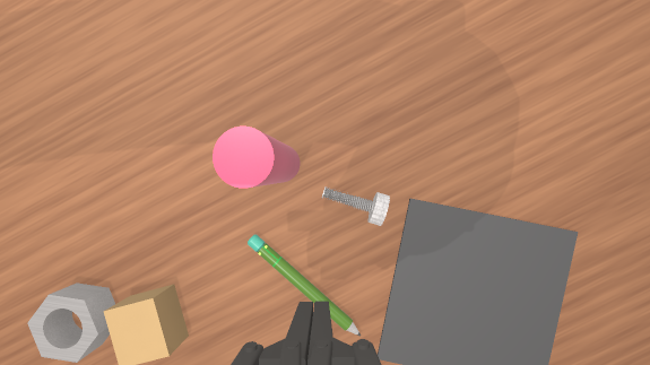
[request] Estimate the true distance between the bolt at x=373, y=207 and the nut at x=62, y=327.
[reply] My estimate is 213 millimeters.
[request] Now find how far the pen at x=301, y=283 is from the block at x=146, y=326.
[reply] My estimate is 93 millimeters.
[request] Estimate the camera's range to the bolt at x=373, y=207.
[reply] That's 187 millimeters.
[request] Can you tell how far the pen at x=301, y=283 is from the camera?
[reply] Estimated at 197 millimeters.
[request] The tile at x=476, y=294 is how far from the camera?
[reply] Somewhere near 197 millimeters.
[request] Give an estimate of the distance between the cylinder at x=253, y=158 and the tile at x=476, y=294.
[reply] My estimate is 164 millimeters.
[request] When you look at this photo, can you tell me which of the two, the cylinder at x=253, y=158 or the spot at x=648, y=64, is positioned farther away from the camera that took it?
[reply] Farther: the spot at x=648, y=64
[request] Please tell me the depth of the block at x=146, y=326 as seen from the camera.
[reply] Roughly 187 millimeters from the viewpoint.
